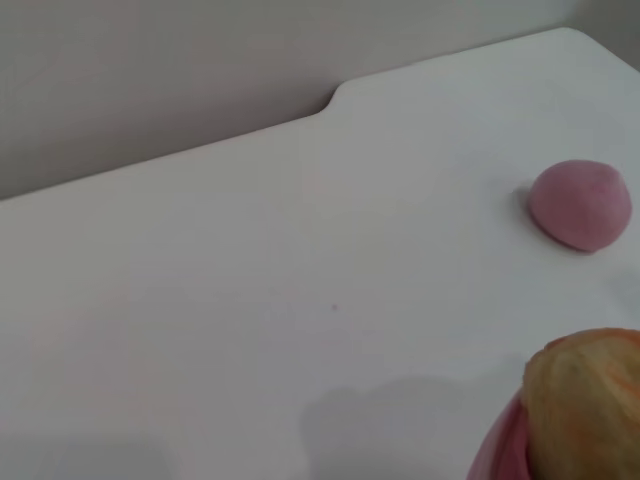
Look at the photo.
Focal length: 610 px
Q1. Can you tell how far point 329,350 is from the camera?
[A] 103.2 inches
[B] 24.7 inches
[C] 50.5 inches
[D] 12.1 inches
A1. D

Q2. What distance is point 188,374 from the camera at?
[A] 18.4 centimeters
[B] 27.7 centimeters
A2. B

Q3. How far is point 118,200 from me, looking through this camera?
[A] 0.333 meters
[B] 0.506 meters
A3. A

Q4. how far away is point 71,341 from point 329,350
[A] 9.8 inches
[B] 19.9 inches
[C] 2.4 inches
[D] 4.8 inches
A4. D

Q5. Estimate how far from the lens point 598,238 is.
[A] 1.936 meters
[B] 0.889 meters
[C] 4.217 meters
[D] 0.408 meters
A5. D

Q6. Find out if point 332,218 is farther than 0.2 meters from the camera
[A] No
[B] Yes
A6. B

